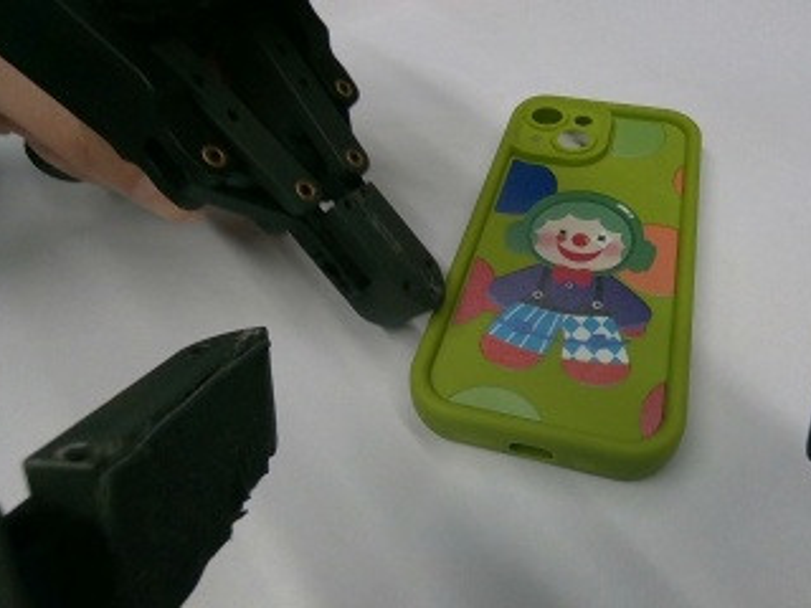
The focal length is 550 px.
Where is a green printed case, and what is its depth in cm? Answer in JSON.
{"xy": [556, 353], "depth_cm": 15.6}
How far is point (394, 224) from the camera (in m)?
0.160
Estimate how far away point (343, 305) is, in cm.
18.6
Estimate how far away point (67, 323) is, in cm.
18.8
